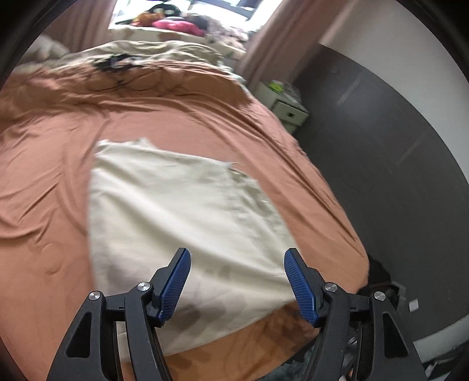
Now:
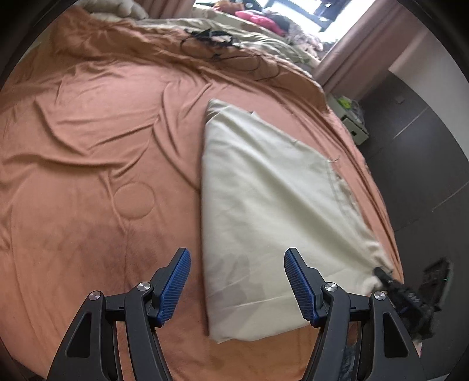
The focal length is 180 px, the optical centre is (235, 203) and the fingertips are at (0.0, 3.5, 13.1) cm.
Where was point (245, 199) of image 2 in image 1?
[110, 243]
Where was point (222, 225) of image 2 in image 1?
[98, 270]
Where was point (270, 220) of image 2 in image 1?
[135, 256]
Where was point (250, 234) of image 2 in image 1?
[118, 274]
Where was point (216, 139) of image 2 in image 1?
[92, 188]
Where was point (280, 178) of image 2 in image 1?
[148, 210]
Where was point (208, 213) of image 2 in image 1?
[90, 260]
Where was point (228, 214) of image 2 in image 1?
[100, 259]
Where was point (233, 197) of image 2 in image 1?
[104, 243]
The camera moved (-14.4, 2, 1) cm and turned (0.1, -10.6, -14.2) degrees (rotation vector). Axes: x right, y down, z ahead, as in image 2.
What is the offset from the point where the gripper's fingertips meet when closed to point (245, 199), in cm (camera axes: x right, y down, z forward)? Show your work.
Match in image 1: (110, 243)
Lens distortion: too large to triangulate
Depth ≈ 21.7 cm
Right of the camera = (x - centre x) * depth / focal length = (245 - 235) * 21.7 / 180 = 1.2 cm
Down from the camera = (y - centre y) * depth / focal length = (199 - 203) * 21.7 / 180 = -0.5 cm
From the fingertips = (right, down, depth) - fingertips = (1.2, -0.5, 21.7) - (0.0, 3.5, 13.1) = (1.2, -4.0, 8.6) cm
Would the fingertips close on that exact spot? no
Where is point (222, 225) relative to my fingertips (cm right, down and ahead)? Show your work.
Match in image 1: (98, 270)
Lens distortion: too large to triangulate
Depth ≈ 19.9 cm
Right of the camera = (x - centre x) * depth / focal length = (222 - 235) * 19.9 / 180 = -1.4 cm
Down from the camera = (y - centre y) * depth / focal length = (225 - 203) * 19.9 / 180 = 2.4 cm
From the fingertips = (right, down, depth) - fingertips = (-1.4, 2.4, 19.9) - (0.0, 3.5, 13.1) = (-1.4, -1.1, 6.8) cm
Would the fingertips close on that exact spot? no
